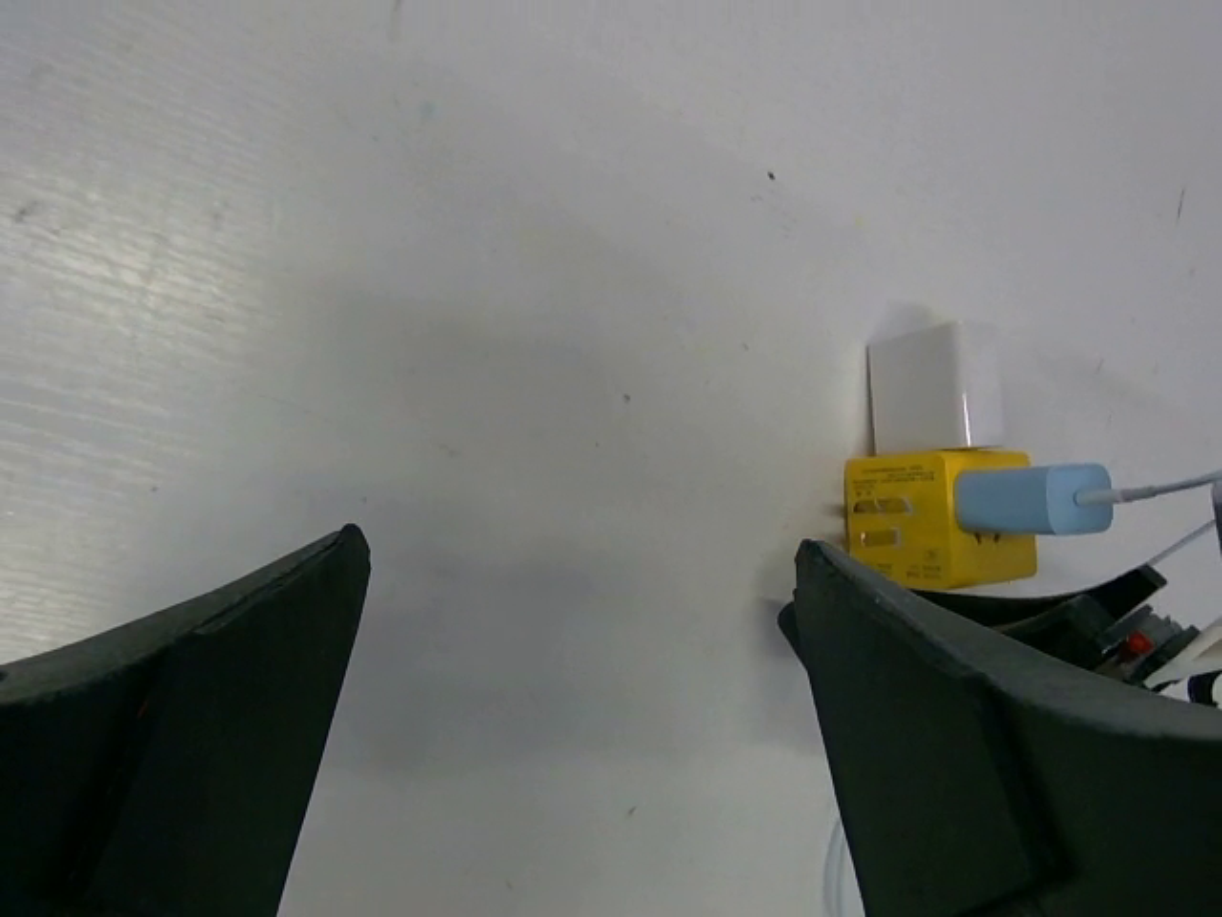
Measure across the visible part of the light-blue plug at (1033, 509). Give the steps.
Real size: about 2.5 cm
Edges: (1033, 469), (1033, 532)
Size in the image = 532 - 469 = 63 px
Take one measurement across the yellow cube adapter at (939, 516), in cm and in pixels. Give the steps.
Real size: about 5.8 cm
Edges: (934, 451), (945, 586)
Size in the image = sqrt((945 - 934)^2 + (586 - 451)^2) = 135 px
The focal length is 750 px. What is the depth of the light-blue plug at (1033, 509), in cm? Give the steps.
Distance = focal length * real size / size in the image = 750 * 2.5 / 63 = 29.8 cm
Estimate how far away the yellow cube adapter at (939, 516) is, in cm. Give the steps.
Distance = focal length * real size / size in the image = 750 * 5.8 / 135 = 32.2 cm
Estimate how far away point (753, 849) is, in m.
0.359
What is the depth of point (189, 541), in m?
0.242
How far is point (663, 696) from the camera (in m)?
0.329
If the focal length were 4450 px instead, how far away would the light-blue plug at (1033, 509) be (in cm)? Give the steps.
Distance = focal length * real size / size in the image = 4450 * 2.5 / 63 = 176.6 cm
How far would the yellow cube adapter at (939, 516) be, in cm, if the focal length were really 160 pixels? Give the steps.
Distance = focal length * real size / size in the image = 160 * 5.8 / 135 = 6.9 cm
